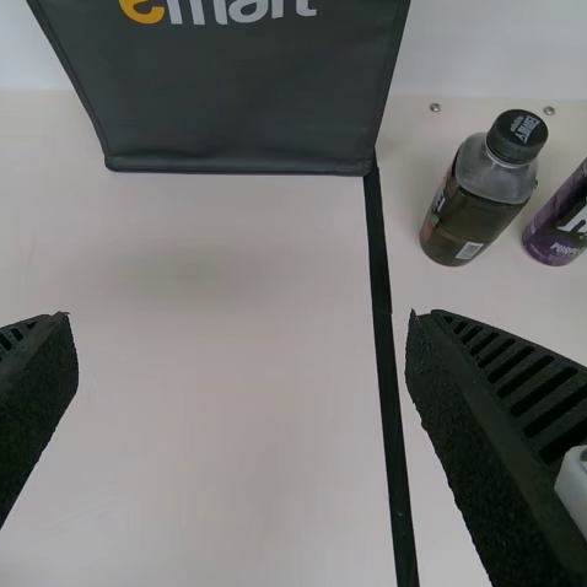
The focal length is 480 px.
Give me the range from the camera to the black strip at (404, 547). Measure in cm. About 39 cm.
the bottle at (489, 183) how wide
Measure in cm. About 7 cm.
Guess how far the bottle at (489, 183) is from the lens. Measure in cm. About 38 cm.
